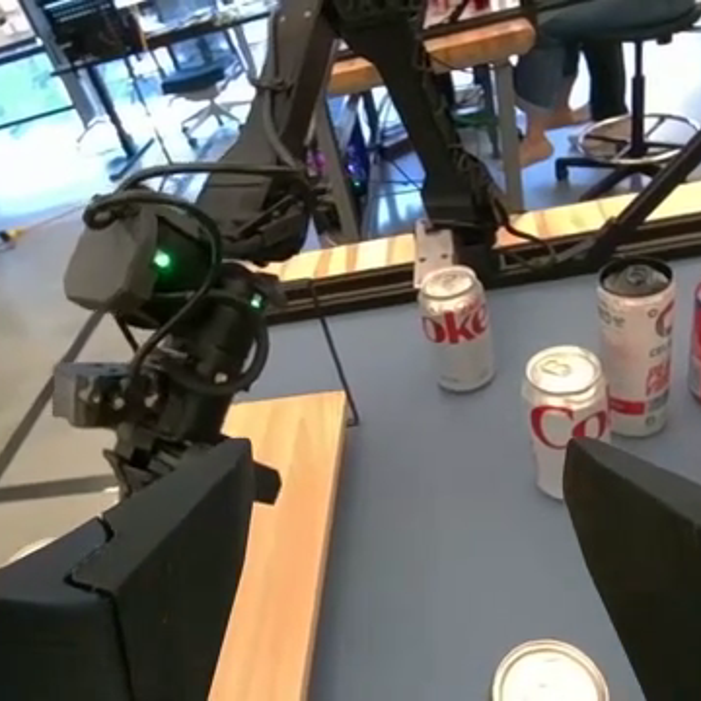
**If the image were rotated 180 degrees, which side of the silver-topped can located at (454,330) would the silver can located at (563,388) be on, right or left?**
left

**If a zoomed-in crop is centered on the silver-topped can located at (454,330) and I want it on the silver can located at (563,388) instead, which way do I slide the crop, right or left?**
right

